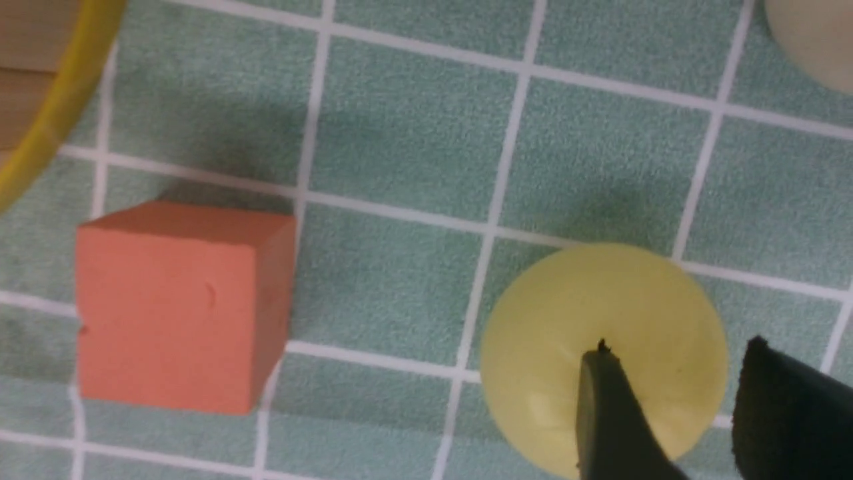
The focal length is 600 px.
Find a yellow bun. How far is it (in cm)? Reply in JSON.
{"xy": [605, 291], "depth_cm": 12.0}
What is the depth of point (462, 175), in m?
0.145
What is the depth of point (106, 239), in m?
0.113
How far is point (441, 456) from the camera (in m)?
0.162
